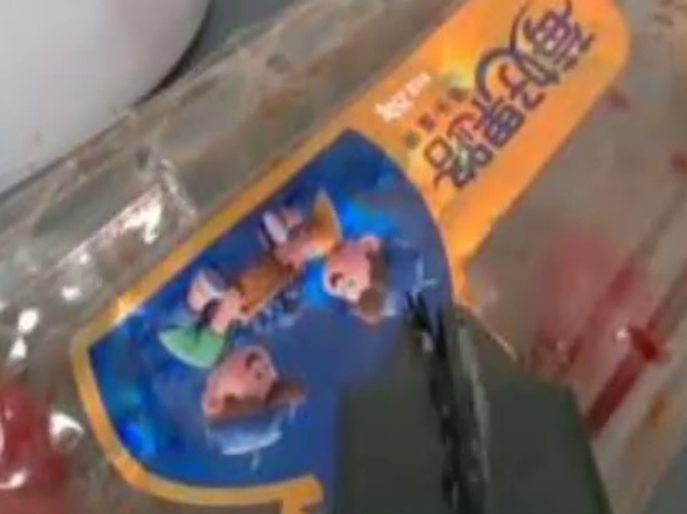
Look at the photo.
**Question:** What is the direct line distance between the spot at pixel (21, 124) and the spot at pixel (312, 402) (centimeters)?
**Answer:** 10.9 centimetres

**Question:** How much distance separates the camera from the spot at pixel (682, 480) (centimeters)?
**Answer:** 15.6 centimetres

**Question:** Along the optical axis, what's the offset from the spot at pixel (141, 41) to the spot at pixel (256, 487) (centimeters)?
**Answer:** -10.3 centimetres

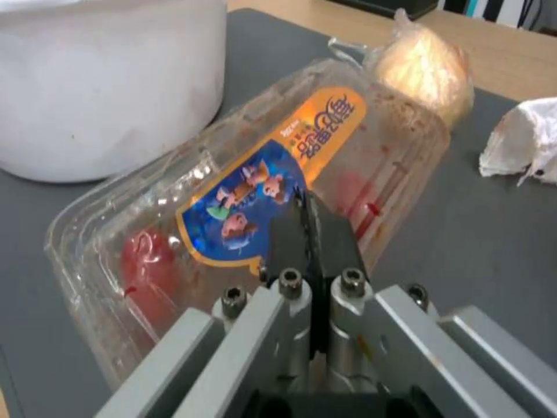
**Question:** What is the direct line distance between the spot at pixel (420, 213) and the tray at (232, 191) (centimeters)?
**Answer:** 12.1 centimetres

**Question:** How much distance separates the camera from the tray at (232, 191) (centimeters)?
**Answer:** 14.2 centimetres

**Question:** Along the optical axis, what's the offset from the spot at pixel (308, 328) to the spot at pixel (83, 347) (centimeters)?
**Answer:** 3.8 centimetres

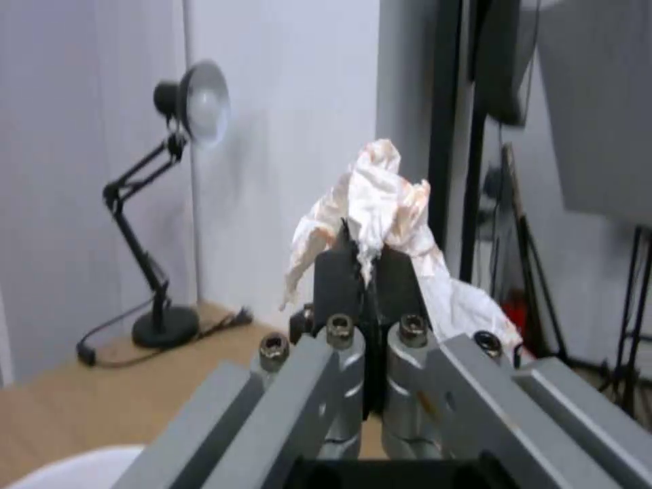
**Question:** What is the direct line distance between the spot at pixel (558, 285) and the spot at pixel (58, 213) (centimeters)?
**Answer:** 284.3 centimetres

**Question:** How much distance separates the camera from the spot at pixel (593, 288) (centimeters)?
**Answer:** 225.2 centimetres

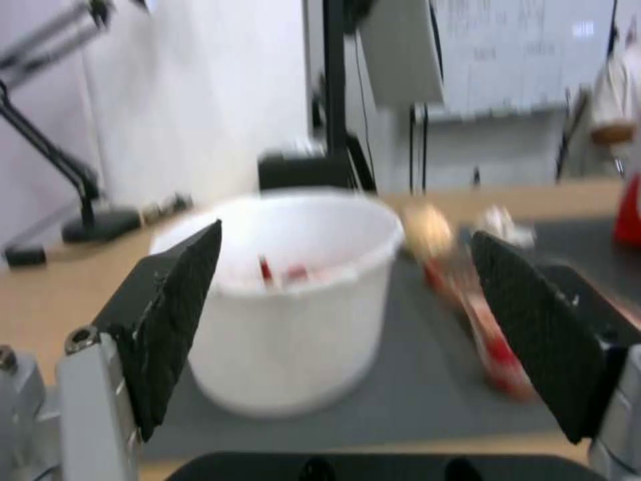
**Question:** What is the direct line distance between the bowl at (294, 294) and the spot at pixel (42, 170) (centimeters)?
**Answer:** 89.8 centimetres

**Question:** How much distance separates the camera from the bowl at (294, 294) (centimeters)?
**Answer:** 22.9 centimetres

